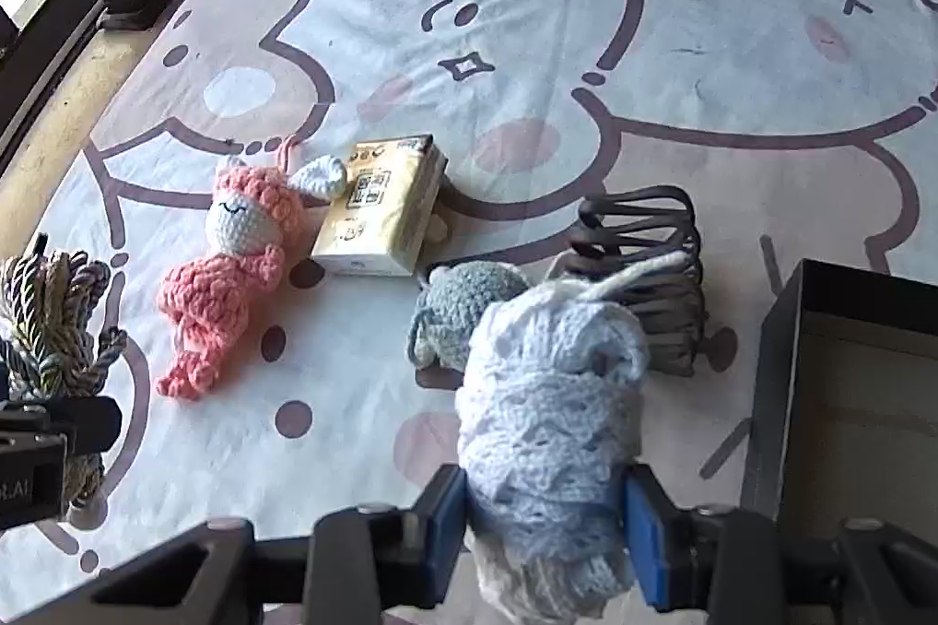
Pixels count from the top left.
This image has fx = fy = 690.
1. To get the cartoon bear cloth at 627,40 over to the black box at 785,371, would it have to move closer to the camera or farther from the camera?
closer
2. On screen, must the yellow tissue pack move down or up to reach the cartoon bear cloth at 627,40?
up
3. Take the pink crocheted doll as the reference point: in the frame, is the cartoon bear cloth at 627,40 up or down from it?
up
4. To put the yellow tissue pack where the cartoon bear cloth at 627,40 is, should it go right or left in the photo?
right
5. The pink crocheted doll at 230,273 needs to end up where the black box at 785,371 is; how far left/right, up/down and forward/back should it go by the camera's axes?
right: 26.2 centimeters / down: 4.4 centimeters / back: 5.9 centimeters
